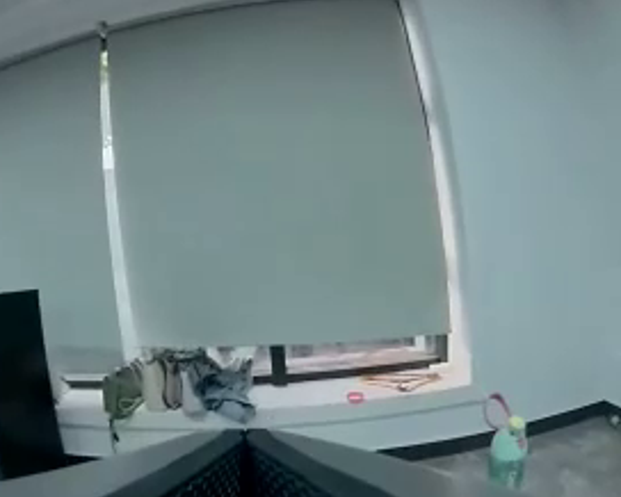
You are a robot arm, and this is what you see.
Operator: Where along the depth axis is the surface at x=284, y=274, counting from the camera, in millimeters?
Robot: about 1705 mm
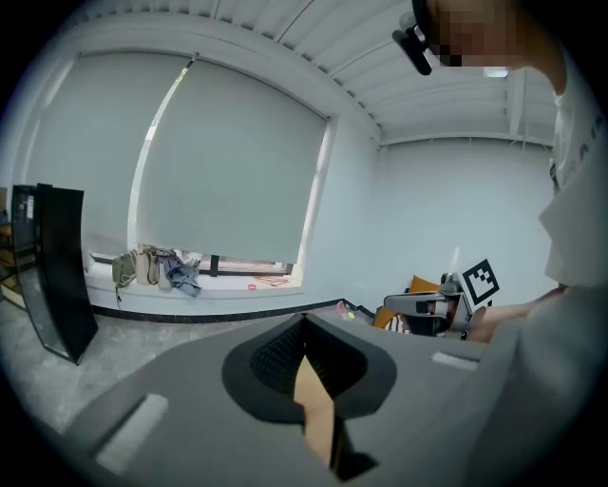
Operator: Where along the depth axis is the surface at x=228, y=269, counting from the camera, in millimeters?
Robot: about 1428 mm
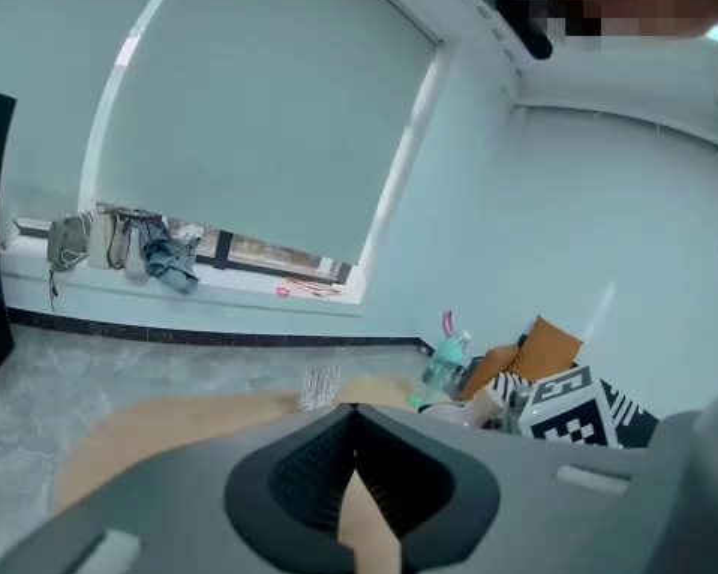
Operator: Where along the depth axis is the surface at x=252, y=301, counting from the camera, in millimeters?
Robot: about 1161 mm
